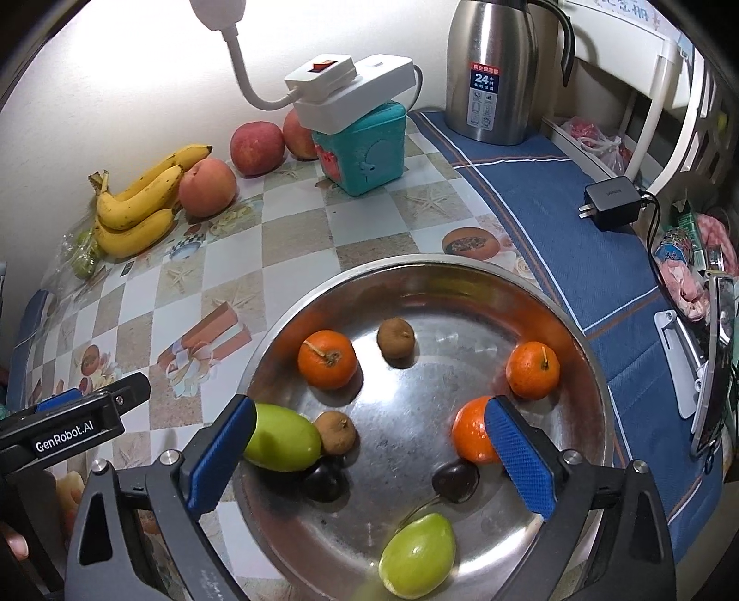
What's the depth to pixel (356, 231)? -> About 0.245 m
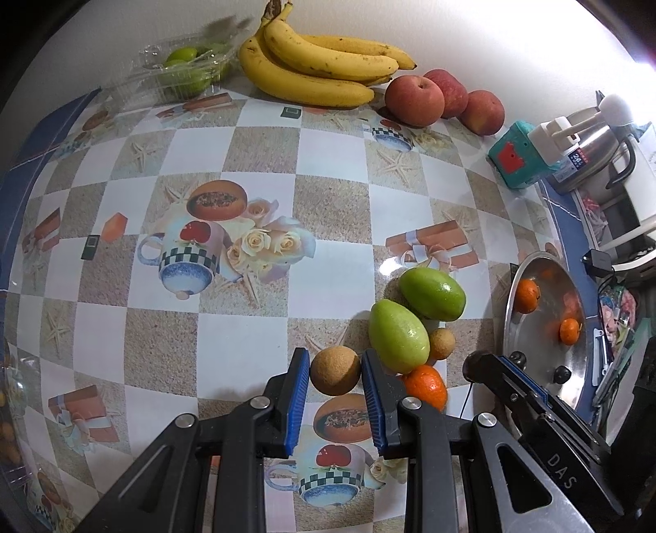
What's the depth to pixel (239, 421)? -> About 0.068 m
